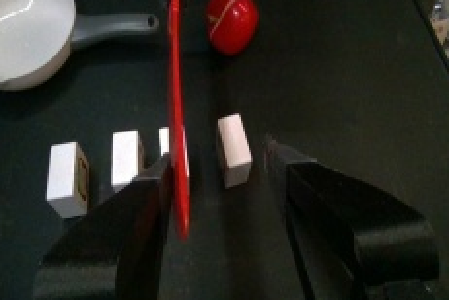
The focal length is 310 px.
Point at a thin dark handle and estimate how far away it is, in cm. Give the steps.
Location: (115, 24)
Edge pixels: (72, 32), (154, 32)
Apparent size = 154 − 72 = 82 px
True size ≈ 9.5 cm
Depth = focal length × true size / apparent size = 310 × 9.5 / 82 = 35.9 cm
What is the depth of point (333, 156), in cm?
32.4
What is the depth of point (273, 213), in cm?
29.7
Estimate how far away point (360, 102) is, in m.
0.353
